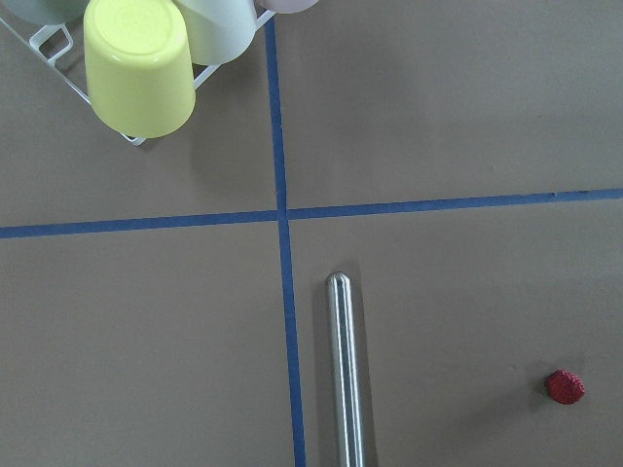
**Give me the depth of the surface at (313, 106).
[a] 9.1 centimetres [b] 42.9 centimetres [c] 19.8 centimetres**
[b] 42.9 centimetres

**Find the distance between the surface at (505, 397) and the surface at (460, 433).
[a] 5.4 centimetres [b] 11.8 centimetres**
[a] 5.4 centimetres

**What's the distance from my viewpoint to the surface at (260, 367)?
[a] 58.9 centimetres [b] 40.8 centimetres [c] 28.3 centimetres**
[b] 40.8 centimetres

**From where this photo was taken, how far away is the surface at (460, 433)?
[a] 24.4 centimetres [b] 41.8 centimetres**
[b] 41.8 centimetres

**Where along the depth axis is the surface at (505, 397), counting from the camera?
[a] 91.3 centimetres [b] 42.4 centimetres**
[b] 42.4 centimetres

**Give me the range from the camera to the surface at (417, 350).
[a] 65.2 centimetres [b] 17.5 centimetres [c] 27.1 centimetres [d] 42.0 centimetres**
[d] 42.0 centimetres

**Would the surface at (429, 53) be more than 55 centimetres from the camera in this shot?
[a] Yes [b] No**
[b] No

